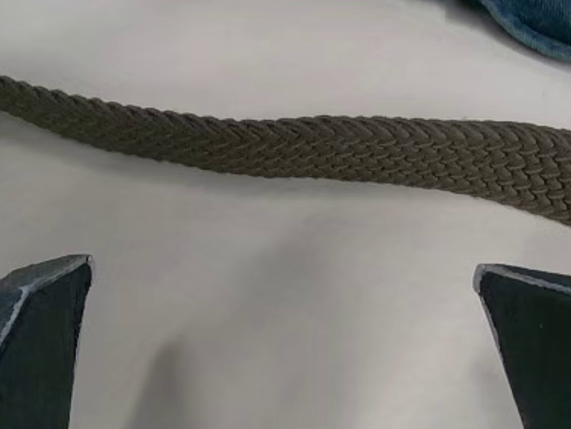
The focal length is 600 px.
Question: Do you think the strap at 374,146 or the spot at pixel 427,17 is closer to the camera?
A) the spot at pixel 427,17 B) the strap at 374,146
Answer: B)

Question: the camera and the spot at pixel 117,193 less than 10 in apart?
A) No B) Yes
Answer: B)

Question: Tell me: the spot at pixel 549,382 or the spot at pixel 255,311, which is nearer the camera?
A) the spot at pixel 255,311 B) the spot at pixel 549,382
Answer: B)

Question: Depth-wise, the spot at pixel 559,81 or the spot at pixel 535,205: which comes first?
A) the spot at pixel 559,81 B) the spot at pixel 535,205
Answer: B)

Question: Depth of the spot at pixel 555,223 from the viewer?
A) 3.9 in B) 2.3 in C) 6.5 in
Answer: C)

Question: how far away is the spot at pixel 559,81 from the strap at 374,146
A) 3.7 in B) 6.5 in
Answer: A)

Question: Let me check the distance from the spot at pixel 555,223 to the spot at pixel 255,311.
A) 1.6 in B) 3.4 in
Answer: B)

